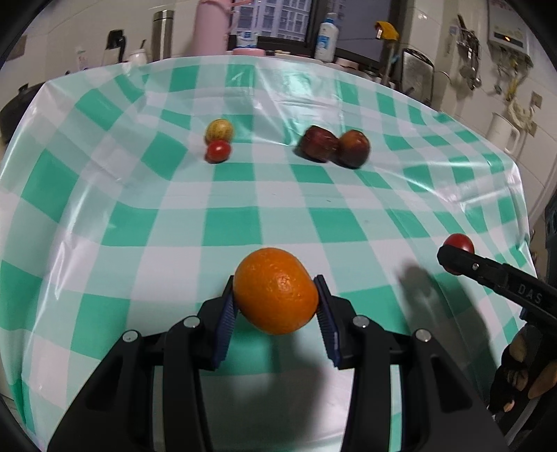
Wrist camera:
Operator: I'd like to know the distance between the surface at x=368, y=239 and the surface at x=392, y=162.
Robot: 232 millimeters
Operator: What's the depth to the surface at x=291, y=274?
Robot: I'd say 94 millimeters.
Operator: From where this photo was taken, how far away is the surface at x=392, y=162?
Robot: 358 millimeters or so.
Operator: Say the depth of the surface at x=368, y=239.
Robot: 220 millimeters, roughly.
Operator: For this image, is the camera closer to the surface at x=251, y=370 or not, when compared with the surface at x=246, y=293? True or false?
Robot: false
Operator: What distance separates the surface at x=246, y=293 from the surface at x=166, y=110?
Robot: About 359 millimeters apart.
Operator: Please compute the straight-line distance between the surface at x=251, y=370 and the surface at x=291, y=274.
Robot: ~78 millimeters
